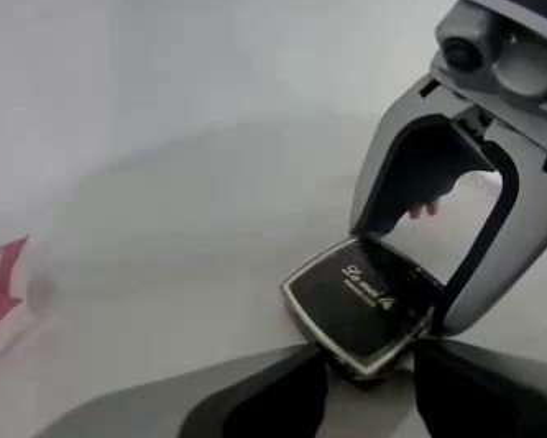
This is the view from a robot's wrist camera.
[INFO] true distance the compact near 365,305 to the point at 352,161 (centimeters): 19.8
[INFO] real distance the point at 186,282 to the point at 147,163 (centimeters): 21.6
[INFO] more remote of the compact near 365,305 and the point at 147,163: point at 147,163
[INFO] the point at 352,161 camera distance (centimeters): 26.9
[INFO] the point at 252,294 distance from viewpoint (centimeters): 14.0
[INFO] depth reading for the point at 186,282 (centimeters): 15.3
